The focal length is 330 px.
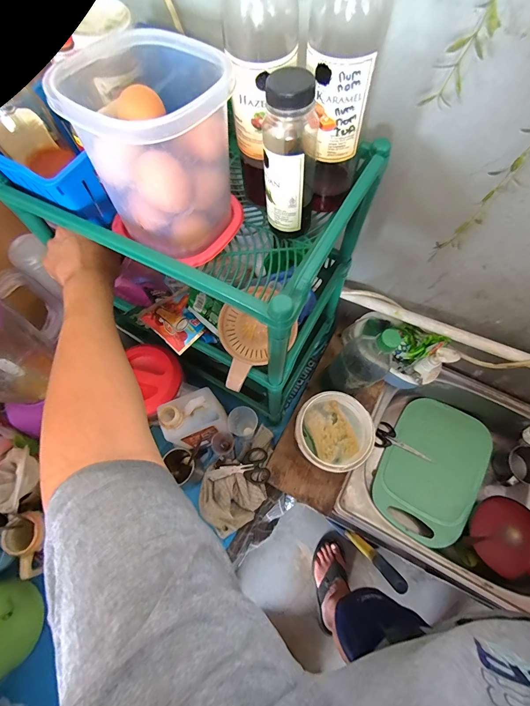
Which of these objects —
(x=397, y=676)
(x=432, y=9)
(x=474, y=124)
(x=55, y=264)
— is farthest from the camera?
(x=55, y=264)

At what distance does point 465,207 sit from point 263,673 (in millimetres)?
533

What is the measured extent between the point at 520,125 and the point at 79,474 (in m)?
0.530

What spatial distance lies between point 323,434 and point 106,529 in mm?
452

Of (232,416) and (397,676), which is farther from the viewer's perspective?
(232,416)

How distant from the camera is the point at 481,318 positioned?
0.607m

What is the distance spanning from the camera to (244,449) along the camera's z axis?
27.15 inches

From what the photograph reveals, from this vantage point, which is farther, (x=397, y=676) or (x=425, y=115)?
(x=425, y=115)

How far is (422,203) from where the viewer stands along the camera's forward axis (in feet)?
1.573

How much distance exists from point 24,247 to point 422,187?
1.898ft

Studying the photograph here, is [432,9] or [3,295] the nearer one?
[432,9]

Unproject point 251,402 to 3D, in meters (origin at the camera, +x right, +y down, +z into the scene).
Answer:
(-0.026, 0.098, 0.655)

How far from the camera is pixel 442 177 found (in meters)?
0.435

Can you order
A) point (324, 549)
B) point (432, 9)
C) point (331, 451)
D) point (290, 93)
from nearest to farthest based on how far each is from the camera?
point (290, 93), point (432, 9), point (331, 451), point (324, 549)

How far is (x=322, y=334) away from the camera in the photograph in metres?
0.702

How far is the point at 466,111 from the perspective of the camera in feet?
1.179

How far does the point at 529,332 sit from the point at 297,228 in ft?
1.572

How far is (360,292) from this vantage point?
26.08 inches

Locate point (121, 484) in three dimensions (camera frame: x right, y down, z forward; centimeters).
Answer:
(-10.3, 9.4, 23.9)

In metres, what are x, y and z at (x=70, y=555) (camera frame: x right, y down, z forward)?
(-0.120, 0.125, 0.205)

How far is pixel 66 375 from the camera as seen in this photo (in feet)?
1.029

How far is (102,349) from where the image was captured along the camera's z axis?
0.337 metres

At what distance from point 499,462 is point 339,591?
756mm
